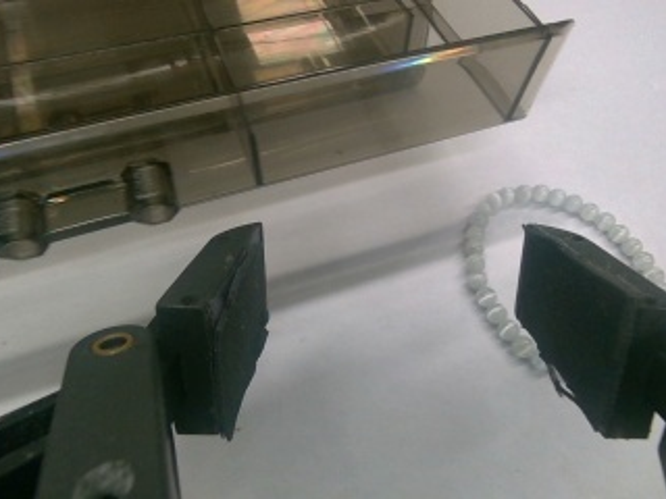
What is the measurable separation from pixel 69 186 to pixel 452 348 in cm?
10.0

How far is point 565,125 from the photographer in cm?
17.6

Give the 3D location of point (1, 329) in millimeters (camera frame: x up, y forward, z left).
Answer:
(-22, 127, 92)

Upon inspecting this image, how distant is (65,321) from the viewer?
0.422 ft

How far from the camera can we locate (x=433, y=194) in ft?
0.51

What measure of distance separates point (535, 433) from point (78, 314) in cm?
12.7

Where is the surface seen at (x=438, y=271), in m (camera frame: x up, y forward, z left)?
(-0.007, 0.138, -0.032)

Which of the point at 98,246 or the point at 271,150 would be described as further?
the point at 98,246

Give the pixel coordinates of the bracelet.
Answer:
(475, 263)

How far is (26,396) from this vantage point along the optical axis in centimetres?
11.7

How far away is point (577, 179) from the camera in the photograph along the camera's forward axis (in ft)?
0.52

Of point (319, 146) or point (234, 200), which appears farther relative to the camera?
point (234, 200)

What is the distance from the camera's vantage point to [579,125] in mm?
176

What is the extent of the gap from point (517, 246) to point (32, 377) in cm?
14.4

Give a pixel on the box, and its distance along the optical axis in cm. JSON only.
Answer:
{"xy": [219, 94], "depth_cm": 8.8}

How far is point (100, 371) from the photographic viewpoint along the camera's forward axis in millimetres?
61

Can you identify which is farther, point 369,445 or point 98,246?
point 98,246

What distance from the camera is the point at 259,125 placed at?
0.10 m

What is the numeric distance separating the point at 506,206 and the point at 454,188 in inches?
0.74
